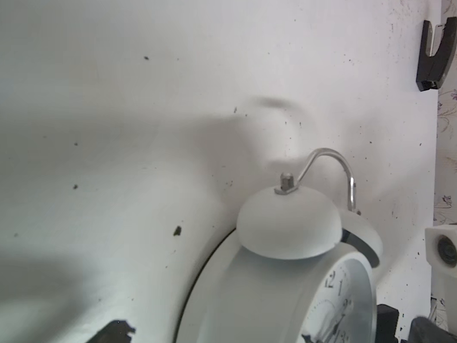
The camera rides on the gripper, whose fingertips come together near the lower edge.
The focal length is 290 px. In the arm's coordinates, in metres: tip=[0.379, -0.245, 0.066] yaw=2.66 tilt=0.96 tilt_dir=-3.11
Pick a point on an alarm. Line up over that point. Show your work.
Alarm: at (274, 337)
Going straight down, the gripper lands at: (175, 284)
Error right in the image ~ 0.011 m
Error up in the image ~ -0.011 m
Image right, in the arm's axes = (cos(yaw), sin(yaw)) = (cos(2.66), sin(2.66)) = (-0.886, 0.463)
Image up, in the arm's axes = (-sin(yaw), cos(yaw)) = (-0.463, -0.886)
Move = error right * image right + error up * image up = 0.011 * (-0.886, 0.463) + (-0.011) * (-0.463, -0.886) = (-0.005, 0.015) m
Goal = tip + move = (0.379, -0.245) + (-0.005, 0.015) = (0.374, -0.230) m
Distance to move = sqrt((-0.005)**2 + 0.015**2) = 0.016 m
Already lined up (within 0.02 m)? 0.016 < 0.02, so yes
